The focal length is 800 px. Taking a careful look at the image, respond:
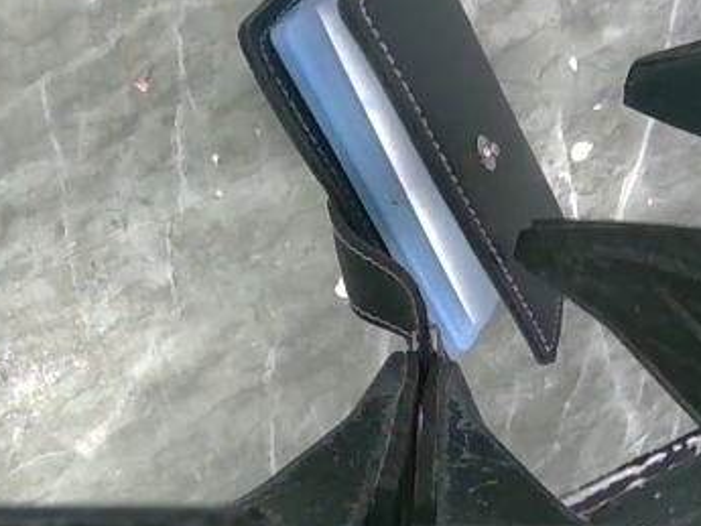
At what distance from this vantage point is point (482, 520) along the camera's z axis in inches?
2.88

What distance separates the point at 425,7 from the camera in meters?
0.178

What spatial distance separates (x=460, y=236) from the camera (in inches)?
7.17

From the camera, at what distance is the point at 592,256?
15.9 centimetres

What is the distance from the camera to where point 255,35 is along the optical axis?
0.168 metres

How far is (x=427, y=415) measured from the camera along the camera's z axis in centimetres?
11.0

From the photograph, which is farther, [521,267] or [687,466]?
[687,466]

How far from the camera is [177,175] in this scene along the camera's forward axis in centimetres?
21.5

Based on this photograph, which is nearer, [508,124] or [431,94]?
[431,94]

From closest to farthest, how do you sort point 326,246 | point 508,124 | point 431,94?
point 431,94, point 508,124, point 326,246

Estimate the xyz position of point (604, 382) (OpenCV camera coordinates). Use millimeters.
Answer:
(96, 45, 292)

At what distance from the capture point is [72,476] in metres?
0.229

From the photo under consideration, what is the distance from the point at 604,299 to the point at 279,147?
0.100 metres

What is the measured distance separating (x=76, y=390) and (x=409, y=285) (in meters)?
0.112

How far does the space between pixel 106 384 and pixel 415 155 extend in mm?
111

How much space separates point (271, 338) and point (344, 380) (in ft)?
0.095

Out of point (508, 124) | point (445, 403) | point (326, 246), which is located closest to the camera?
point (445, 403)

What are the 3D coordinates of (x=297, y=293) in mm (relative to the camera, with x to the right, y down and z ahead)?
(-15, 9, 237)

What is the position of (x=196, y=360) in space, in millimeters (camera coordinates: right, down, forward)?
(-43, 28, 232)

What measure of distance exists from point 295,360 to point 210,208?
54 millimetres

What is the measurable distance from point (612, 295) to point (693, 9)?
0.477ft

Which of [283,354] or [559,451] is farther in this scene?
[559,451]

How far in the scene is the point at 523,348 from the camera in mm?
273
